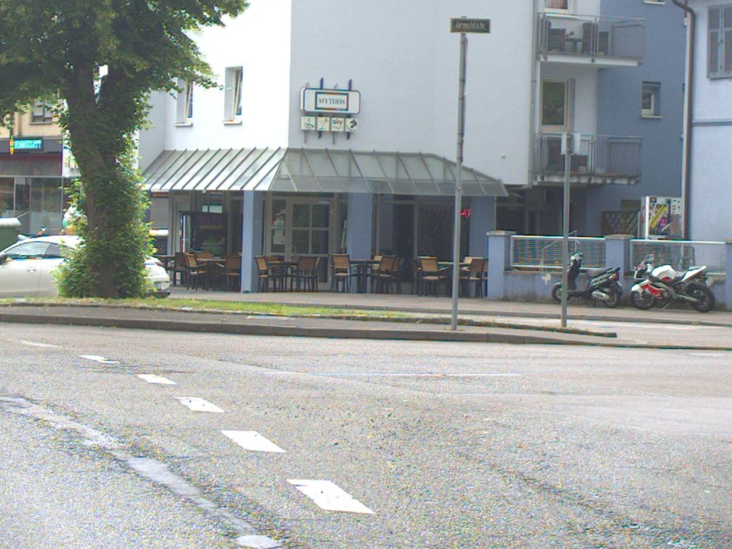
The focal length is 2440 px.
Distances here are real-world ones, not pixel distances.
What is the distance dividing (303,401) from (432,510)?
24.6 ft

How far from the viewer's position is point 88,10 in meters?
36.7

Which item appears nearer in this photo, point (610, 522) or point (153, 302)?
point (610, 522)

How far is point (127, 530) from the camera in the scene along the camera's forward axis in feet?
37.8

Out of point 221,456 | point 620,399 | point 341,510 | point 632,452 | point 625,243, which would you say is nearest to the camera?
point 341,510

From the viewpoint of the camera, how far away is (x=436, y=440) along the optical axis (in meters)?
16.9

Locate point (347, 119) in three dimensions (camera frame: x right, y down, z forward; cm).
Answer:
(-44, -356, 5666)

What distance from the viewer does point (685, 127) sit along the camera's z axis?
61.8 meters

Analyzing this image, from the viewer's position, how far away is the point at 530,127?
58517mm

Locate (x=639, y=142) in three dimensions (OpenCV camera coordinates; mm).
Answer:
(6818, -3258, 61075)

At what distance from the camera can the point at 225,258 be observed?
59998 millimetres

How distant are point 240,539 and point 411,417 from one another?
756cm

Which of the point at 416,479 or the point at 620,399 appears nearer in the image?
the point at 416,479

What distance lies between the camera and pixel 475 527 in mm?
12108

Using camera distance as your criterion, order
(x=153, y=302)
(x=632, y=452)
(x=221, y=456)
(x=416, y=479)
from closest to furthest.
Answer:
1. (x=416, y=479)
2. (x=221, y=456)
3. (x=632, y=452)
4. (x=153, y=302)

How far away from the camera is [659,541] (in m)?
11.9

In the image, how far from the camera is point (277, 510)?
40.5 feet

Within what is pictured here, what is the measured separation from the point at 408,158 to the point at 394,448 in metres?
41.7

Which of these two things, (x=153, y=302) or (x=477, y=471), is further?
(x=153, y=302)

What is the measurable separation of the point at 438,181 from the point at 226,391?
39853mm

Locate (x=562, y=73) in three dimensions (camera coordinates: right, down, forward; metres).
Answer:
(4.71, -4.78, 58.71)

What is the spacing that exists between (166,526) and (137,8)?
27.3m

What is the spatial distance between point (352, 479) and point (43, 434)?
9.90 feet
